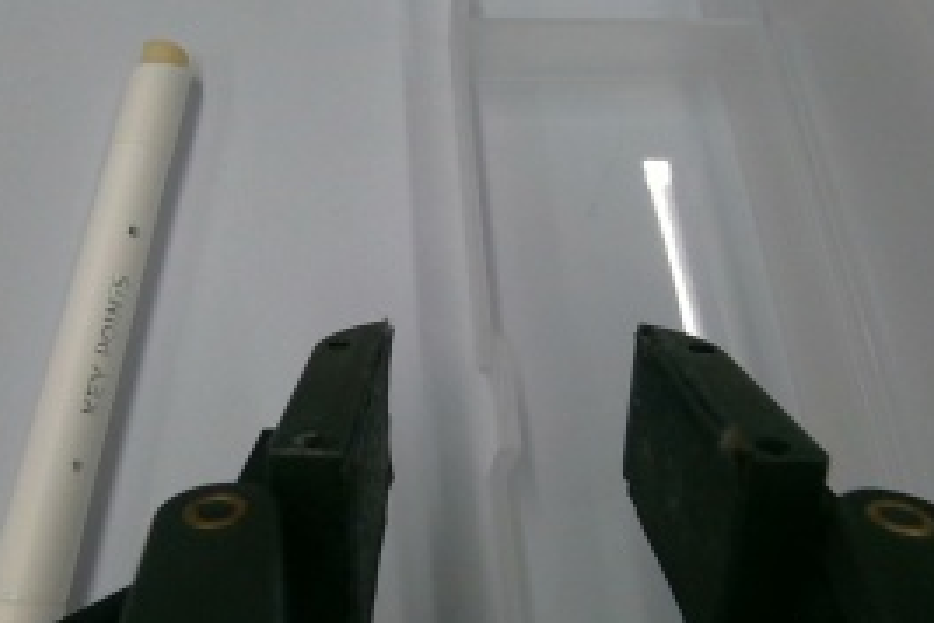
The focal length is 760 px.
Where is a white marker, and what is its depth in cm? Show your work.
Position in the image: (33, 558)
Edge pixels: (57, 338), (125, 355)
Apparent size = √((125 − 57)² + (355 − 338)²) = 70 px
True size ≈ 1.3 cm
Depth = focal length × true size / apparent size = 760 × 1.3 / 70 = 14.1 cm
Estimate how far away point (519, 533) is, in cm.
14.6
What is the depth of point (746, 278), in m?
0.170
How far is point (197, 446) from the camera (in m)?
0.148
